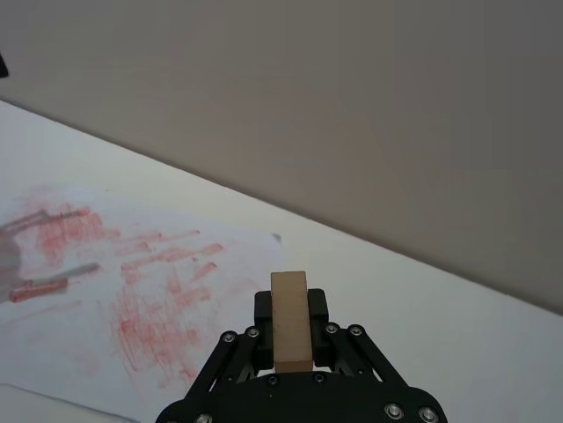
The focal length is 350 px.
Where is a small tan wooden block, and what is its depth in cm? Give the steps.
Pixel: (290, 304)
Edge pixels: (273, 323), (309, 320)
Size in the image = sqrt((309 - 273)^2 + (323 - 320)^2) = 36 px
Actual size ≈ 1.6 cm
Distance = focal length * actual size / size in the image = 350 * 1.6 / 36 = 15.6 cm
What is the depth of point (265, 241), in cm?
35.0
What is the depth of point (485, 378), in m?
0.278
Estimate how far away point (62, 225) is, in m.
0.329
